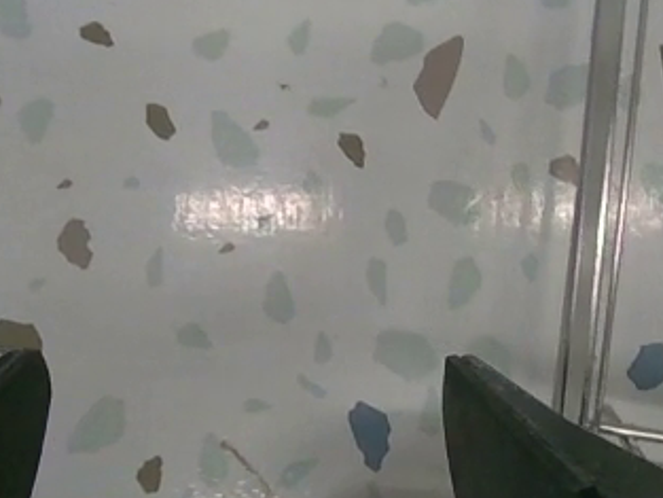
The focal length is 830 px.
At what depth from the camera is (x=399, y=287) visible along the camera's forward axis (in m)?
0.267

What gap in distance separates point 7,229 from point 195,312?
73 mm

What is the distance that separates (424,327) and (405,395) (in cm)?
2.2

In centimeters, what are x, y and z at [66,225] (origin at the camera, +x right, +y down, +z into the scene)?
(-9.0, -0.8, 27.7)

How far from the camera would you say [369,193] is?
0.269 meters

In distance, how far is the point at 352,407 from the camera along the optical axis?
0.267m

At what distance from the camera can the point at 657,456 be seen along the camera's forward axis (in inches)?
10.19

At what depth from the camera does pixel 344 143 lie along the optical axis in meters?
0.271

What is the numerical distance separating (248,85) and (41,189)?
8.0cm

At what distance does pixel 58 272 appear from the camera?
0.277 metres

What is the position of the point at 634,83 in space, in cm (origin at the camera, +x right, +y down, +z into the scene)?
(9.5, -5.2, 26.3)

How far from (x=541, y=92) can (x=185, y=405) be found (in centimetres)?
15.4

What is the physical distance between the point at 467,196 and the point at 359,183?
3.5 cm

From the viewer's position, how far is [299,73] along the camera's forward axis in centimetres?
27.3

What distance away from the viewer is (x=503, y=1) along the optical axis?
0.268 meters

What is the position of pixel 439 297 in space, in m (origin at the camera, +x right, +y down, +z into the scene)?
(0.034, 0.015, 0.266)

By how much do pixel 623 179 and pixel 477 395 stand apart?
15.7 cm

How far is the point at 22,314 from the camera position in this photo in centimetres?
27.8
